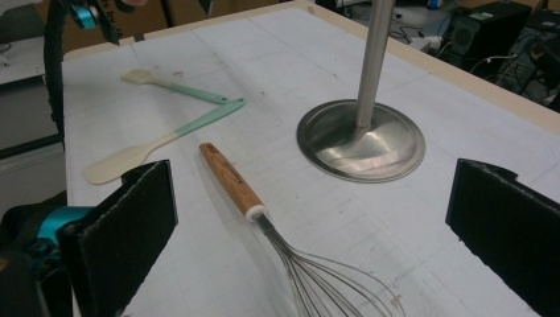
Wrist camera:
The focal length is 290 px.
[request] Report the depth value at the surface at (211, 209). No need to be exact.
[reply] 11 inches
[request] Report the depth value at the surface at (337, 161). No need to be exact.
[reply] 12 inches
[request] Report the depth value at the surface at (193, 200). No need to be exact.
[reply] 11 inches
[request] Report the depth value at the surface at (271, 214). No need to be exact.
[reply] 10 inches
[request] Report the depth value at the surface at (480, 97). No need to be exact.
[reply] 16 inches
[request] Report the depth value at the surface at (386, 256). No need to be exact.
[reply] 9 inches
